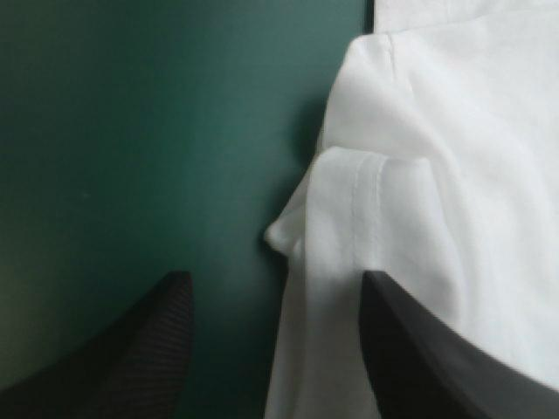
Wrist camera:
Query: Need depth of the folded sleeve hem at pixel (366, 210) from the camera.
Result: 0.124 m
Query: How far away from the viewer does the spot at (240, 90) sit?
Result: 0.163 m
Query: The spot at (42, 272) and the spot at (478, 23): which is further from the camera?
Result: The spot at (478, 23)
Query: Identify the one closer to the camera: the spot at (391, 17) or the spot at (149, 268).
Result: The spot at (149, 268)
